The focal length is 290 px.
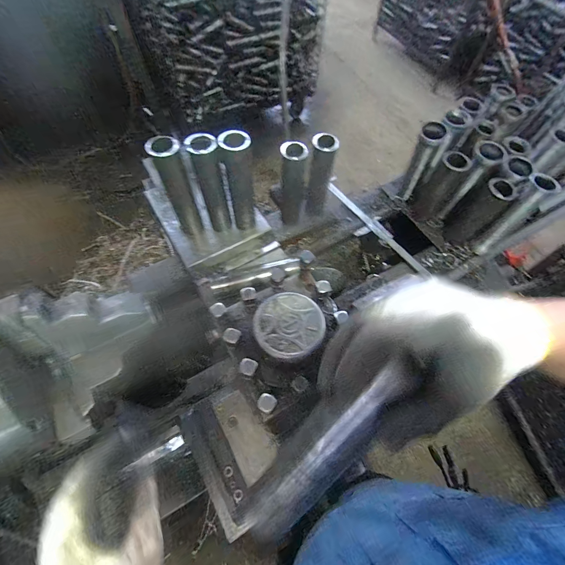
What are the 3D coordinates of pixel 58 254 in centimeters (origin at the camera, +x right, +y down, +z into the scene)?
(-141.1, -17.0, 192.4)

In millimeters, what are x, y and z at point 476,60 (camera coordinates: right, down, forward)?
(1389, -1573, 2095)

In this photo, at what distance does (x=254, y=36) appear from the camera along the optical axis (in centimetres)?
163.8

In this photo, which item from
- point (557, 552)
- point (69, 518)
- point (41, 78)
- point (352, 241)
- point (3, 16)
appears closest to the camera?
point (557, 552)

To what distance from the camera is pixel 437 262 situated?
0.665 m

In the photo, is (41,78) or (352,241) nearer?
(352,241)

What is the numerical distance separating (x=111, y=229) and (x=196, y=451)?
162.4 cm

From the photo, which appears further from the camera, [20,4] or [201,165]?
[20,4]

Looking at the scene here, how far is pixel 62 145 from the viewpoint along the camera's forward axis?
1780 mm

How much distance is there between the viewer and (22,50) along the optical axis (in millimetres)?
1554

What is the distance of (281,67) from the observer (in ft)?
6.000

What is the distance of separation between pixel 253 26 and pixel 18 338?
1878mm

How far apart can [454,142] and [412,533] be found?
0.666 m

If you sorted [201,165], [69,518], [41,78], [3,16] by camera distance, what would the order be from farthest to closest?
1. [41,78]
2. [3,16]
3. [201,165]
4. [69,518]

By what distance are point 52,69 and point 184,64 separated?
0.708 metres

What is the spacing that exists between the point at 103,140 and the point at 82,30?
1.699 ft

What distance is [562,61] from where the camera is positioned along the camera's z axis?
5.697 ft

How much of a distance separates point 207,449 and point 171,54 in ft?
6.107

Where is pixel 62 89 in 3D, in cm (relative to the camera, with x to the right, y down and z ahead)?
(-120.6, -105.7, 169.7)

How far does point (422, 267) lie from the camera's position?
649 millimetres

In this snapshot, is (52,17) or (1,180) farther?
(1,180)

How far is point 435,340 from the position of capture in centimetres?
17.1

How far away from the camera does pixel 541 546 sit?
0.612 ft
